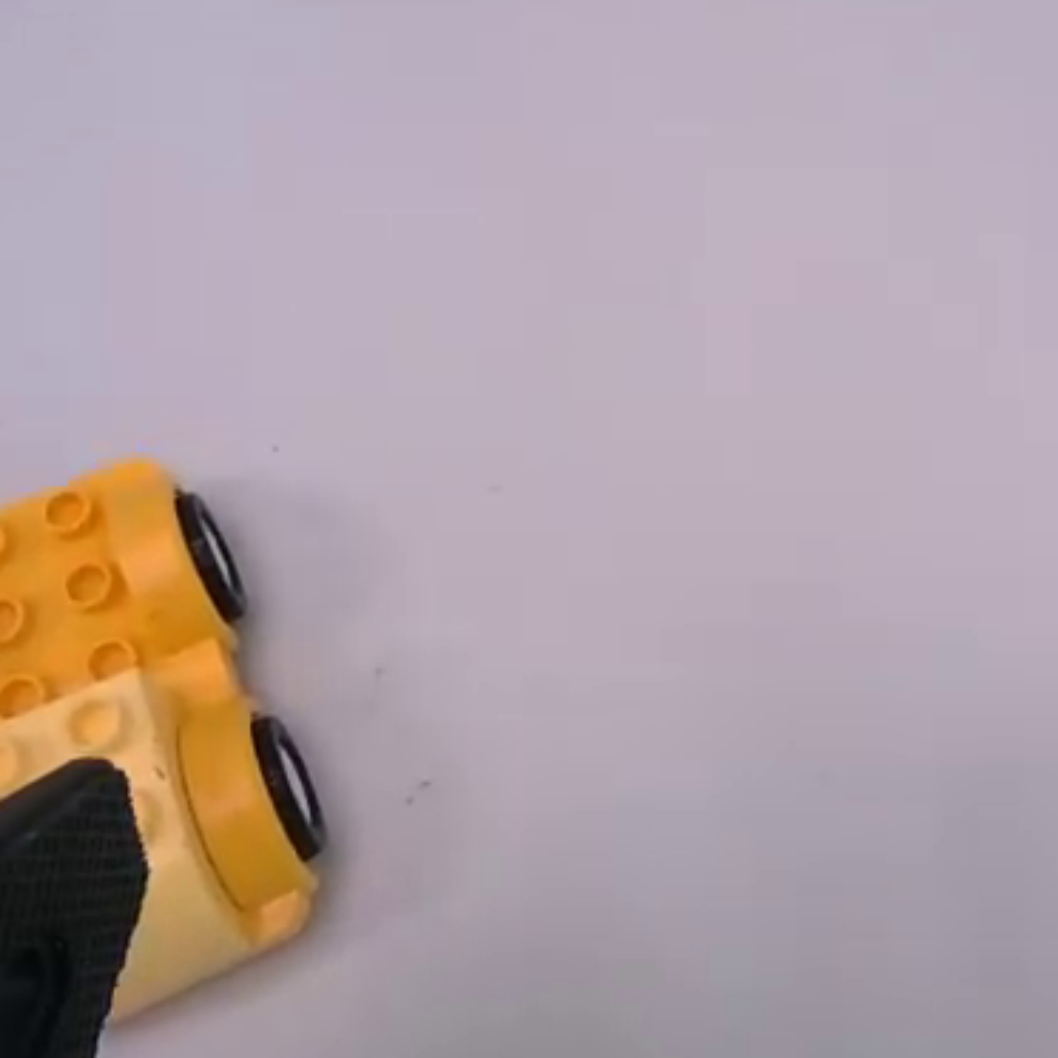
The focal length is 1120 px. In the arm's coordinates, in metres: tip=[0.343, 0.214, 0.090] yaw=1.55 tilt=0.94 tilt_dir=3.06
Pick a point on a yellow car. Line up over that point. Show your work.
Yellow car: pixel (49, 598)
Going straight down, the gripper lands at: (617, 916)
Gap right in the image ≈ -0.105 m
Gap up in the image ≈ 0.051 m
Image right, in the arm's axes = (cos(yaw), sin(yaw)) = (cos(1.55), sin(1.55)) = (0.021, 1.000)
Image up, in the arm's axes = (-sin(yaw), cos(yaw)) = (-1.000, 0.021)
Move = gap right × image right + gap up × image up = -0.105 × (0.021, 1.000) + 0.051 × (-1.000, 0.021) = (-0.053, -0.104) m
Goal = tip + move = (0.343, 0.214) + (-0.053, -0.104) = (0.290, 0.110) m
Distance to move = √((-0.053)² + (-0.104)²) = 0.117 m
Lined up to begin with (within 0.02 m)? 0.117 ≥ 0.02, so no
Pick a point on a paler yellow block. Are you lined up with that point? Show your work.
Paler yellow block: pixel (180, 880)
Going straight down, the gripper lands at: (617, 916)
Gap right in the image ≈ -0.069 m
Gap up in the image ≈ 0.003 m
Image right, in the arm's axes = (cos(yaw), sin(yaw)) = (cos(1.55), sin(1.55)) = (0.021, 1.000)
Image up, in the arm's axes = (-sin(yaw), cos(yaw)) = (-1.000, 0.021)
Move = gap right × image right + gap up × image up = -0.069 × (0.021, 1.000) + 0.003 × (-1.000, 0.021) = (-0.004, -0.069) m
Goal = tip + move = (0.343, 0.214) + (-0.004, -0.069) = (0.339, 0.145) m
Distance to move = √((-0.004)² + (-0.069)²) = 0.069 m
Lined up (within 0.02 m)? 0.069 ≥ 0.02, so no
